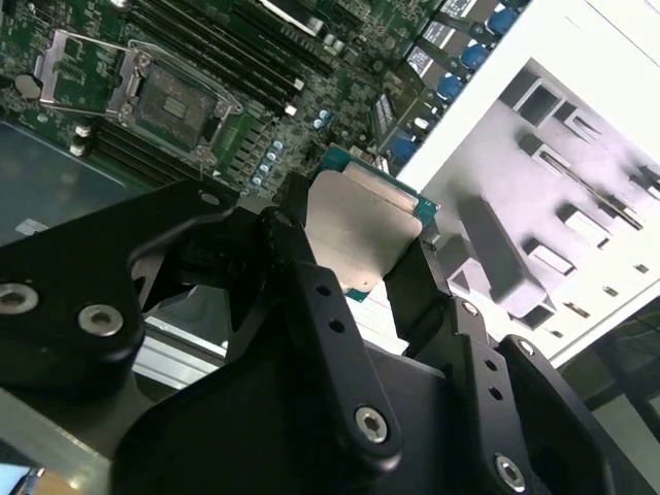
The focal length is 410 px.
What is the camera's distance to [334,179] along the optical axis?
5.32 inches

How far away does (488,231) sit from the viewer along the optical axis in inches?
14.25

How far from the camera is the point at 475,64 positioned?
0.698 feet

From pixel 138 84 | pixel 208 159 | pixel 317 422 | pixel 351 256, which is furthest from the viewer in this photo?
pixel 208 159

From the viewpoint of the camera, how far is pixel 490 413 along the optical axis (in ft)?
0.254

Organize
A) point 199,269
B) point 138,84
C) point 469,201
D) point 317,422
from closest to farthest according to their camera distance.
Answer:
point 317,422
point 199,269
point 138,84
point 469,201

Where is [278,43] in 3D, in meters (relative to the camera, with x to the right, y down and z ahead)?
(-0.040, -0.161, 0.325)

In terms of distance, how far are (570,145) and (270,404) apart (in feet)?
1.319

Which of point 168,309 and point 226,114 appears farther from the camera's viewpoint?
point 226,114

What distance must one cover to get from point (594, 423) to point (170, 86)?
0.364 metres

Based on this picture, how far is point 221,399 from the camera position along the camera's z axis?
6.4 cm

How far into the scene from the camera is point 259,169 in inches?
15.17

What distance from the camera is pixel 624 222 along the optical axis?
0.387 meters

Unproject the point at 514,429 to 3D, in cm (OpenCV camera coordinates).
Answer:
(3.5, 3.5, 7.7)

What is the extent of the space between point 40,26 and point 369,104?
0.899ft

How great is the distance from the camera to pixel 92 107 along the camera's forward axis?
359 millimetres

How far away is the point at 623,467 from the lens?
0.273ft

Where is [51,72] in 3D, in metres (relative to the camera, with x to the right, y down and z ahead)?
(-0.202, -0.126, 0.294)

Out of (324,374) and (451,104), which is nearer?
(324,374)

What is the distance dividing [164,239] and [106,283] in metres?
0.019

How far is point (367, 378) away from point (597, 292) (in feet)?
1.646

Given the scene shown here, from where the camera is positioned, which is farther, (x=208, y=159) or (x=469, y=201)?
(x=469, y=201)

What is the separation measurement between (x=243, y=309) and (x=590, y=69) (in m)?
0.380
